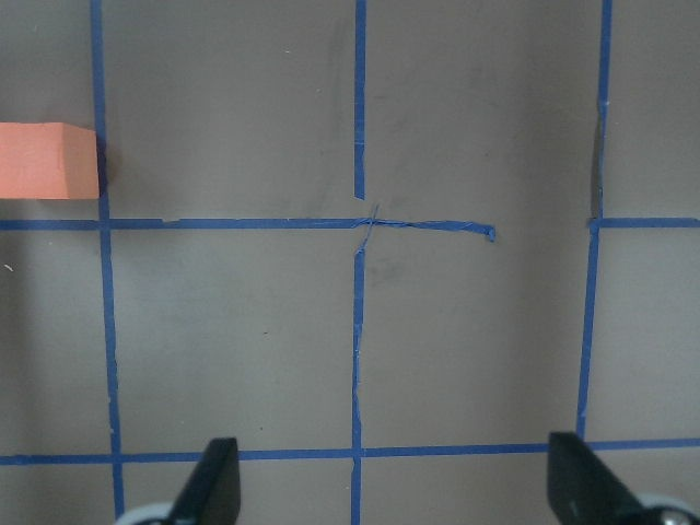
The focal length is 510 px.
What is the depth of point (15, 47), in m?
0.464
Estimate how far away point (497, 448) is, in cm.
53.2
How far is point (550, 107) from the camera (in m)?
0.494
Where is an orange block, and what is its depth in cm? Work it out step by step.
Location: (47, 159)
Endpoints: (49, 123), (49, 198)
Span in the image = 198 − 123 = 75 px
Physical span ≈ 6.2 cm
Depth = focal length × physical span / span in the image = 510 × 6.2 / 75 = 42.2 cm
